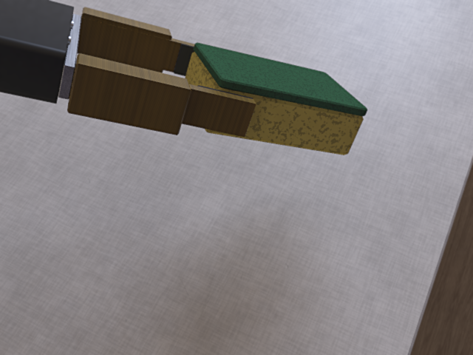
Input: Which one is less deep in the scene, point column 202, row 132 or point column 234, row 60?
Output: Point column 234, row 60.
Input: For point column 267, row 121 and point column 55, row 132, whose distance to the camera is larger?
Output: Point column 55, row 132.
Input: which one is more distant the sponge located at column 281, row 99 or point column 184, row 127
Output: Point column 184, row 127.
